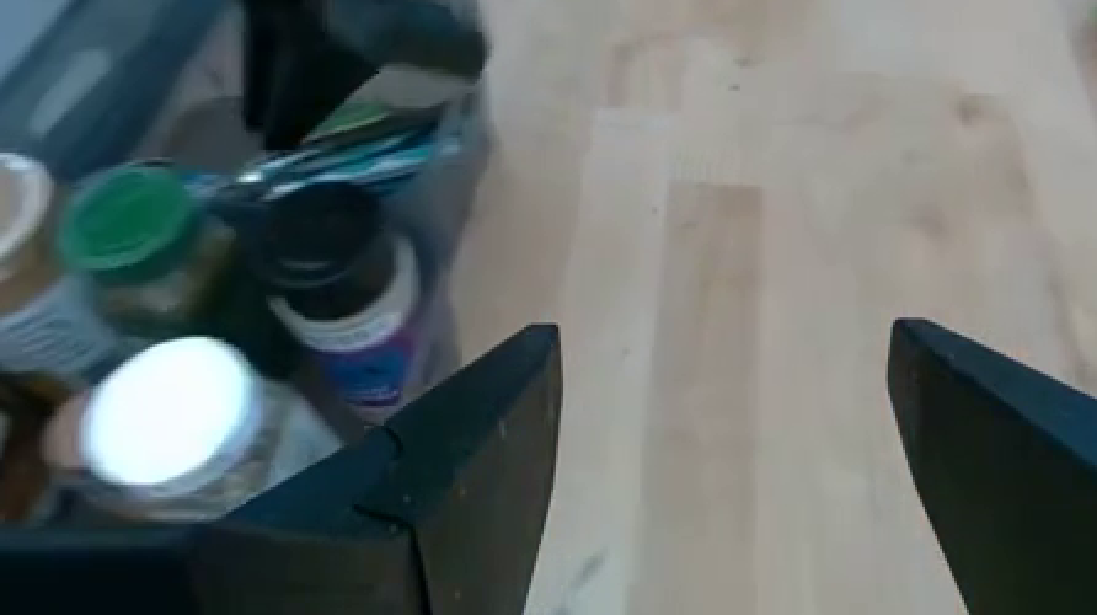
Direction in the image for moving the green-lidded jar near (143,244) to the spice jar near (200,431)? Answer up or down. Down
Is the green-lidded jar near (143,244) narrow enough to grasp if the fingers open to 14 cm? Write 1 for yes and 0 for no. 1
